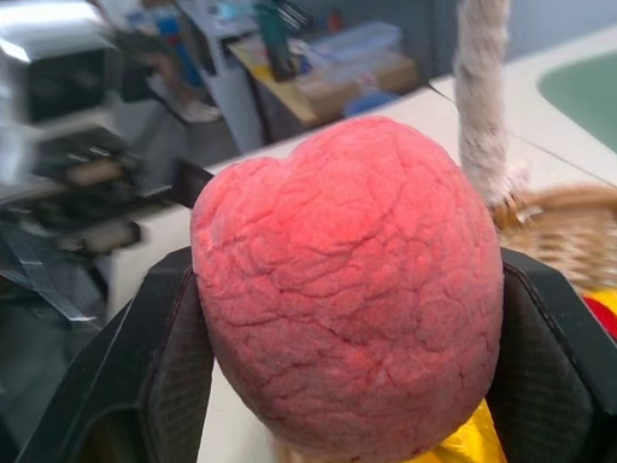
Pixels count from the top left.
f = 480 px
<question>By how much does the camera's distance to pixel <128, 166> exceed its distance to the peach seen at <347, 305>? Report lengths in inches.</question>
<answer>roughly 6.6 in</answer>
<question>Where along the depth axis is pixel <230, 277>, counting from the camera? Report lengths in inches.</question>
<answer>roughly 2.8 in</answer>
<question>What depth would a depth sensor at the camera report for pixel <415, 179>? Report lengths in inches.</question>
<answer>roughly 2.8 in</answer>
<question>Tell me which of pixel <370, 310> and pixel <101, 23> sits nearer to the lens.</question>
<answer>pixel <370, 310></answer>
<question>Is pixel <298, 370> less than 2 in out from the lens?</question>
<answer>no</answer>
<question>Please report the distance between the lens and pixel <392, 449>. Report lengths in inches.</question>
<answer>roughly 2.9 in</answer>
